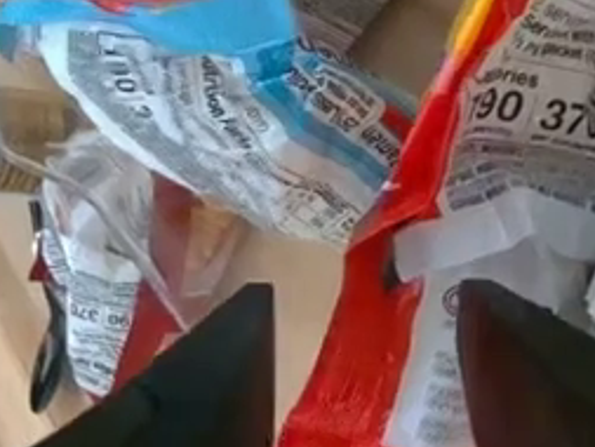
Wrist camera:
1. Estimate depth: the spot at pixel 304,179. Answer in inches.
It's about 6.9 in away.
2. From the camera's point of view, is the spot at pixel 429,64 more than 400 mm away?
No.
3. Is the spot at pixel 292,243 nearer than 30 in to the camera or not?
Yes.
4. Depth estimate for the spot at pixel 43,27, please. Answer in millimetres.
180 mm or so.
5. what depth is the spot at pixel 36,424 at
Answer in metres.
Maybe 0.444 m.
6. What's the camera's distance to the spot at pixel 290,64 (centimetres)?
It's about 15.3 cm away.
